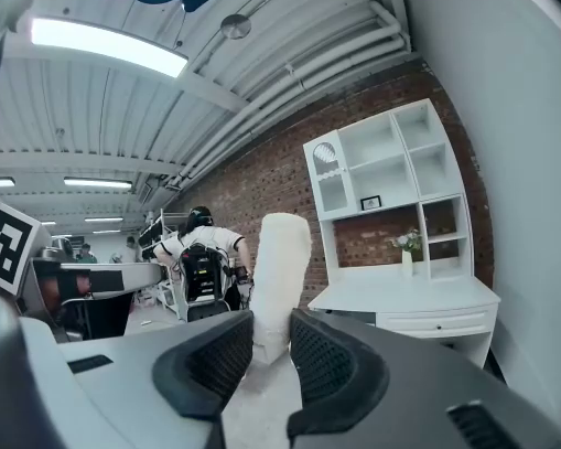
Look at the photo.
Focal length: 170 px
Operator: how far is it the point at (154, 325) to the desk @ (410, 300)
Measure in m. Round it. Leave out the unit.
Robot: 3.3
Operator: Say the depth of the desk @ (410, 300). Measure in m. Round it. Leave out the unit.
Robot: 0.7
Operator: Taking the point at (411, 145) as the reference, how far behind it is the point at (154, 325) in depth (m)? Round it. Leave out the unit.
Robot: 1.0
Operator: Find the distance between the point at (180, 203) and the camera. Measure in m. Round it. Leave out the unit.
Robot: 3.5
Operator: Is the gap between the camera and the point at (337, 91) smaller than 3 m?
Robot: yes
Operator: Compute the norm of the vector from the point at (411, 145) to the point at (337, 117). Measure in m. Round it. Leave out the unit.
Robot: 0.7
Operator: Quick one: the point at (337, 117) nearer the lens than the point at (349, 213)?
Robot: no
